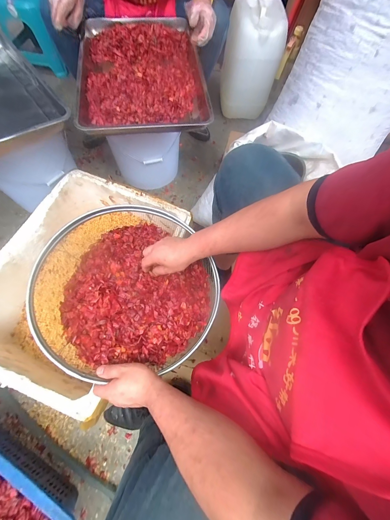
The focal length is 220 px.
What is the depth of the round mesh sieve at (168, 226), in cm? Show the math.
Edge pixels: (25, 294), (220, 294)
True span ~ 43.4 cm
Span in pixels = 220 - 25 = 195 px
Distance = focal length * true span / span in pixels = 220 * 43.4 / 195 = 49.0 cm
